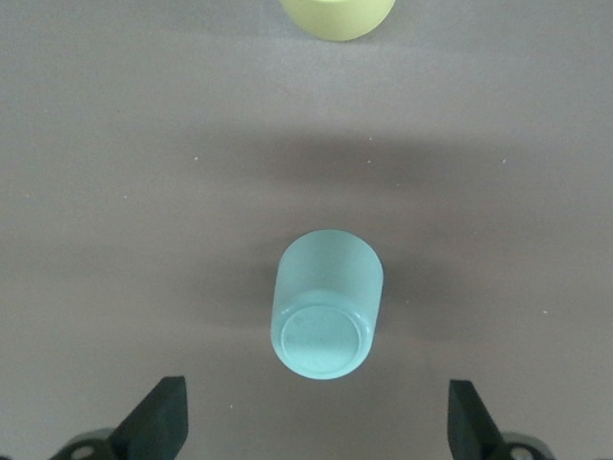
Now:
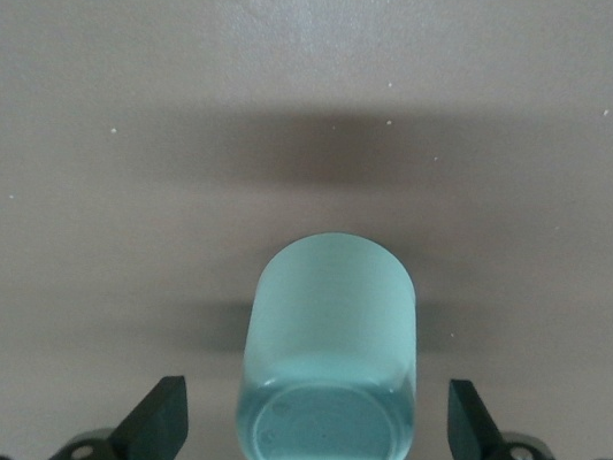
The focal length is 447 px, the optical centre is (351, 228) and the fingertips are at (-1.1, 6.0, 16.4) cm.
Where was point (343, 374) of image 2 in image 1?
[335, 302]
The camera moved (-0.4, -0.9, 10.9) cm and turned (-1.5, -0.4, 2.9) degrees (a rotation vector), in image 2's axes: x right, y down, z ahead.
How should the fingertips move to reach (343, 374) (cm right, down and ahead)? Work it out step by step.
Same point in image 1: (335, 302)
Lens distortion: small
With the camera's turn undone = (335, 302) rotated by (1.5, 0.4, -2.9) degrees = (342, 291)
Parallax in y = 291 − 374 = -83 px
Pixels from centre = 291 − 228 = 63 px
Depth = (focal length × move down − pixels from centre × move ahead) ÷ parallax = (447 × (-0.9) − 63 × 10.9) ÷ (-83) = (-402.3 − 686.7) ÷ (-83) = -1089 ÷ (-83) = 13.1 cm
Right of the camera = (x − centre x) × depth ÷ focal length = (343 − 351) × 13.1 ÷ 447 = -0.2 cm
Down from the camera = (y − centre y) × depth ÷ focal length = (374 − 228) × 13.1 ÷ 447 = 4.3 cm
From the fingertips = (right, down, depth) − fingertips = (-0.2, 4.3, 13.1) − (-1.1, 6.0, 16.4) = (0.9, -1.7, -3.3) cm
Would closing now pinch that exact spot? no
